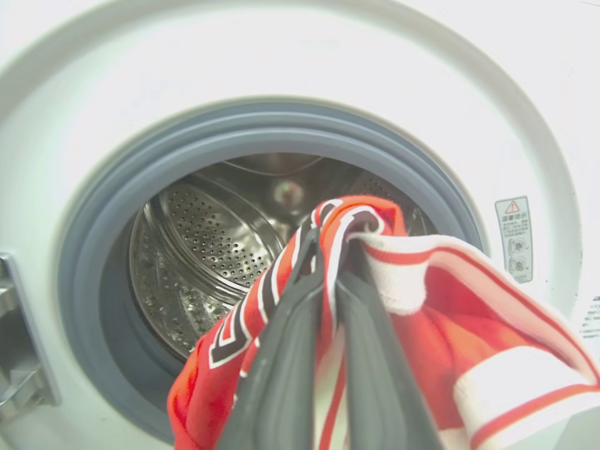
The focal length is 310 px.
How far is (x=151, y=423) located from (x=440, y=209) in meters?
0.31

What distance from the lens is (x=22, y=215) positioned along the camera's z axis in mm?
219

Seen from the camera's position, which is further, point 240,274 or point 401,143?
point 240,274

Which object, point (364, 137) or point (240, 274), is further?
point (240, 274)

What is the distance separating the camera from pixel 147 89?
189mm

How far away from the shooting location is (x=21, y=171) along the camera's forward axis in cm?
20.8

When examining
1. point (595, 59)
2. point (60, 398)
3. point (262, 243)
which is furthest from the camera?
point (262, 243)

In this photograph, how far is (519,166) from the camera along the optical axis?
20.4 centimetres

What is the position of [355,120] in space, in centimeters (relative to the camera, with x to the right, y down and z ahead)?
(3.5, -6.7, 19.5)

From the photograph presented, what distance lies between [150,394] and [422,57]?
34.7cm

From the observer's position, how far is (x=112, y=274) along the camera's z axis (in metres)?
0.26

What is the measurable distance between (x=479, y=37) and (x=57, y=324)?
0.35 metres

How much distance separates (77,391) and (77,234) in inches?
5.79

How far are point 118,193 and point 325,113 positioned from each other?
14.3 centimetres

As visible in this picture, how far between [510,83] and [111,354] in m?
0.35

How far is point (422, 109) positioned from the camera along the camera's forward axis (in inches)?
7.50

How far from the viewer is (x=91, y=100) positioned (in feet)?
0.63

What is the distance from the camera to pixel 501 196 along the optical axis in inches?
8.44

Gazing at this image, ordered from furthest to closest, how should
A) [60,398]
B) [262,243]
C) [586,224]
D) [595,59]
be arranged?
[262,243] > [60,398] > [586,224] > [595,59]

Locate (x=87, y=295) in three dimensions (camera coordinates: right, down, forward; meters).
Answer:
(-0.153, 0.051, 0.240)

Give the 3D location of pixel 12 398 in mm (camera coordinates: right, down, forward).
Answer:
(-212, 128, 242)

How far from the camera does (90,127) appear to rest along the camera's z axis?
0.20 meters
